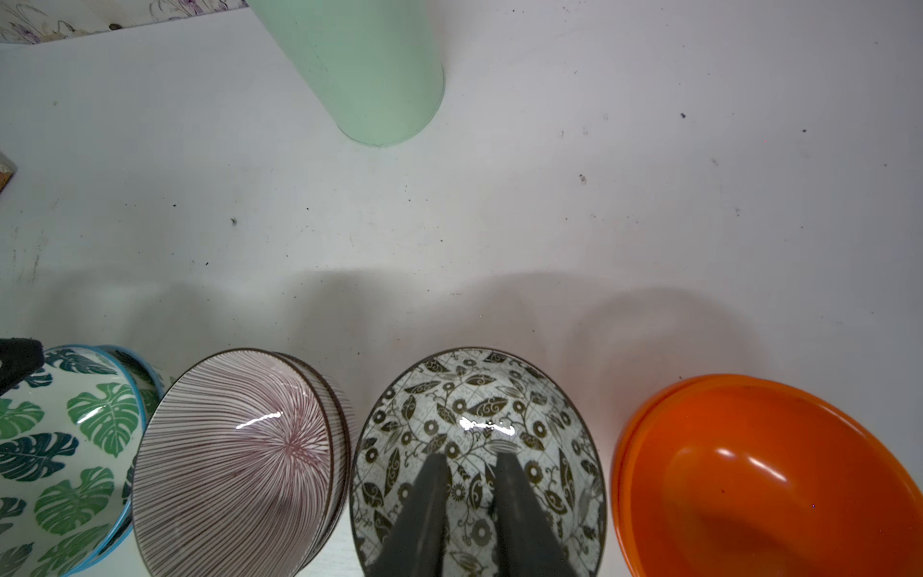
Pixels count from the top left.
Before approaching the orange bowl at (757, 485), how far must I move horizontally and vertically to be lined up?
I'd say 15.2 cm right and 7.4 cm down.
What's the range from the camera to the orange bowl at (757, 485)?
Estimated at 16.8 cm.
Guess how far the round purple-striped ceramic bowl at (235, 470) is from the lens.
19.7 cm.
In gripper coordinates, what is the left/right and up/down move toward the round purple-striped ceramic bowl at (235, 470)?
The sideways and vertical offset from the gripper's axis to the round purple-striped ceramic bowl at (235, 470) is 14.1 cm left and 9.3 cm down.
